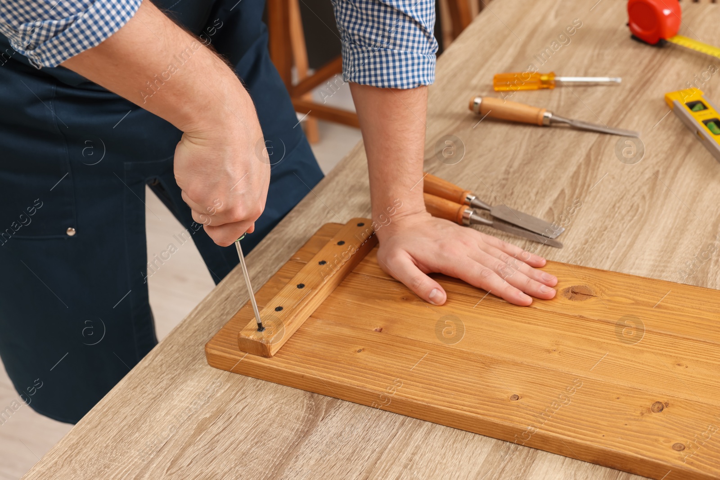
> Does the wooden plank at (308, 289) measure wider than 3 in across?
No
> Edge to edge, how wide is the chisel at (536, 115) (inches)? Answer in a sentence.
Side to side, the width of the chisel at (536, 115) is about 0.9 in.
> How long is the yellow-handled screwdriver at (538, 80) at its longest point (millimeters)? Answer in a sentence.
The longest measurement of the yellow-handled screwdriver at (538, 80) is around 185 mm.
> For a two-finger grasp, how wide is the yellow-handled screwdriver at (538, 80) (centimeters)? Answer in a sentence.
The yellow-handled screwdriver at (538, 80) is approximately 2.3 cm in width.
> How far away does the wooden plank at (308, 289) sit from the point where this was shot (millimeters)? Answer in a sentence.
Relative to the camera, the wooden plank at (308, 289) sits at a depth of 1032 mm.
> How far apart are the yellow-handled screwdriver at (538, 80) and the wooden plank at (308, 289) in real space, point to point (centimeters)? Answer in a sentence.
Measured in 3D, the distance from the yellow-handled screwdriver at (538, 80) to the wooden plank at (308, 289) is 54.5 cm.
